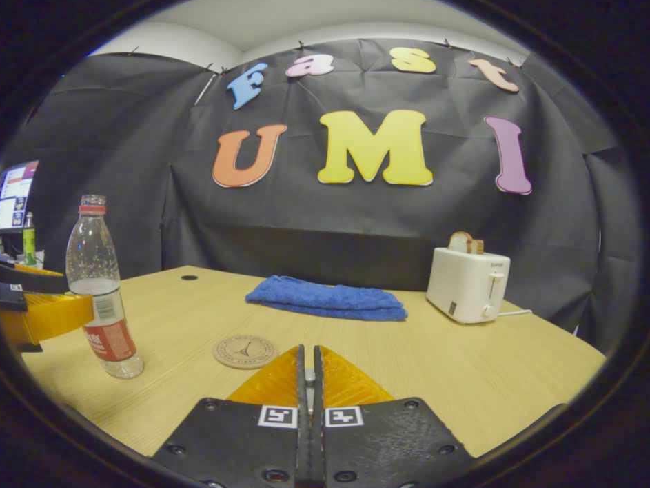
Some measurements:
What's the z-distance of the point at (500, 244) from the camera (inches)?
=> 23.2 inches or so.
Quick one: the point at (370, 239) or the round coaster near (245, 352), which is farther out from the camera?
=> It would be the point at (370, 239).
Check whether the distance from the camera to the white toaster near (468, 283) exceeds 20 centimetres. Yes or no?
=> yes
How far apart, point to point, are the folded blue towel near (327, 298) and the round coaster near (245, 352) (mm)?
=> Estimated: 276 millimetres.
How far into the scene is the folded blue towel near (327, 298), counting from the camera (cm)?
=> 52.4 centimetres.
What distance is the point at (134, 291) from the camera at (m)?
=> I'd estimate 0.466 metres.
